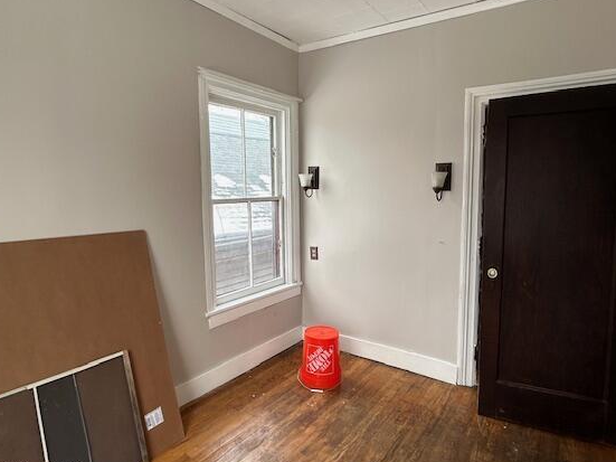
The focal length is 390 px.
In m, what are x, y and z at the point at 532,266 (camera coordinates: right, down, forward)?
(1.35, 0.21, 2.35)

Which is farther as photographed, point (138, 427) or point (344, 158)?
point (344, 158)

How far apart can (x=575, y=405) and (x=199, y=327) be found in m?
2.35

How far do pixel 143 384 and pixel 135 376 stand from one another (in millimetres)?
67

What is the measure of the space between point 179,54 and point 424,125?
1728 millimetres

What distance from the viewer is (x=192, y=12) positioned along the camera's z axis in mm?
2467

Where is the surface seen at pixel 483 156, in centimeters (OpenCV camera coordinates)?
(117, -50, 261)

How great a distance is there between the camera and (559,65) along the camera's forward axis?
2.34m

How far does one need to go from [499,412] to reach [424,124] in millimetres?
1979

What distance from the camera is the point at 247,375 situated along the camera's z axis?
302 centimetres

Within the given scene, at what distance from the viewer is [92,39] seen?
200 cm

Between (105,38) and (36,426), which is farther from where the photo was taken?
(105,38)

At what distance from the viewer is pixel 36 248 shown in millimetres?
1840

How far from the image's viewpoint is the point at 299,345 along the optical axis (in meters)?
3.60

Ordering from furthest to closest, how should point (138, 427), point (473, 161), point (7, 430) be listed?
point (473, 161), point (138, 427), point (7, 430)

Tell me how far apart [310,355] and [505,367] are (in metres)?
1.29

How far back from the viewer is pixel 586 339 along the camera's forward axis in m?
2.26

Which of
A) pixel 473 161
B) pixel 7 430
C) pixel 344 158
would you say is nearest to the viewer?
pixel 7 430

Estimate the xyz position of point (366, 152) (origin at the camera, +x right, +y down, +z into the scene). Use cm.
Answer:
(46, -63, 312)

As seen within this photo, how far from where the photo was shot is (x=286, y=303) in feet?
11.4

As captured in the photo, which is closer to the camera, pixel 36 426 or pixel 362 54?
pixel 36 426

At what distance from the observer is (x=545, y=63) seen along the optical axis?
2379 mm

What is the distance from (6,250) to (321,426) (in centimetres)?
193
